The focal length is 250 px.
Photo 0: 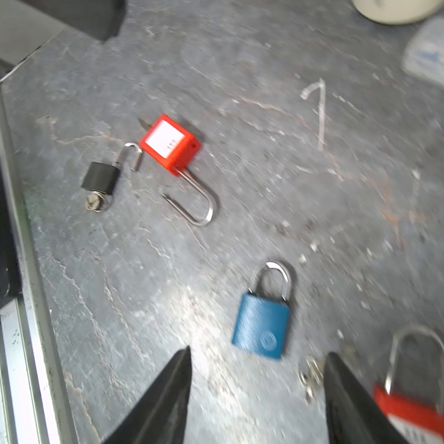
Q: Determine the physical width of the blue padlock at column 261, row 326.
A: roughly 1.5 inches
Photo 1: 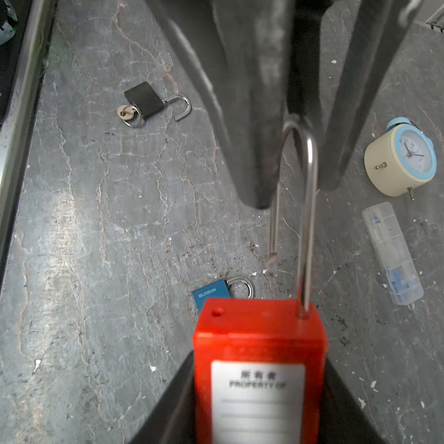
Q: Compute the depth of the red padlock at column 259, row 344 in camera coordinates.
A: roughly 2.8 inches
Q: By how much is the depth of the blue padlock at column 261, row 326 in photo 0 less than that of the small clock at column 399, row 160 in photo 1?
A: 5.8 inches
